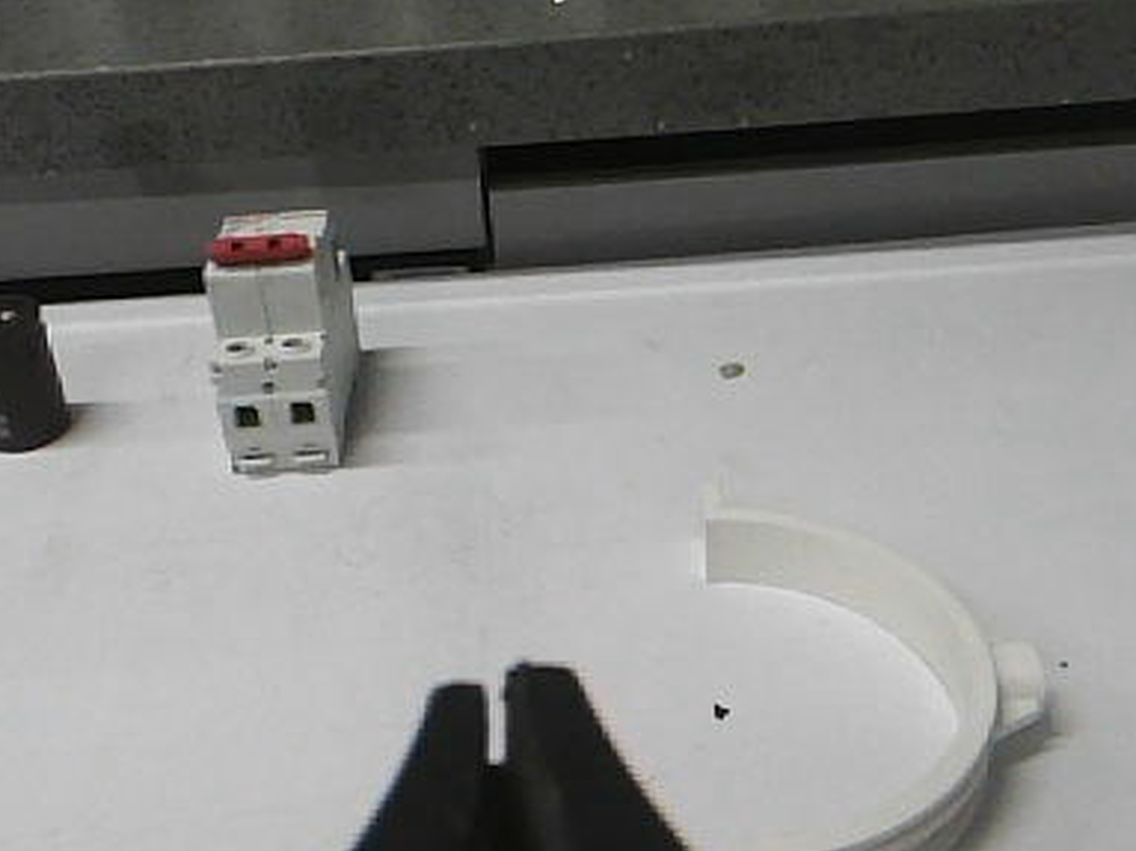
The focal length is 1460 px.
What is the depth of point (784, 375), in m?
0.496
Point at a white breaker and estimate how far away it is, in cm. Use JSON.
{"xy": [277, 277], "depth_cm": 45.1}
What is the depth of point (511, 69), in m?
0.526
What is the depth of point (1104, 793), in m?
0.327
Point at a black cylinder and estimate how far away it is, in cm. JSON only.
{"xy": [1, 342], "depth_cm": 47.6}
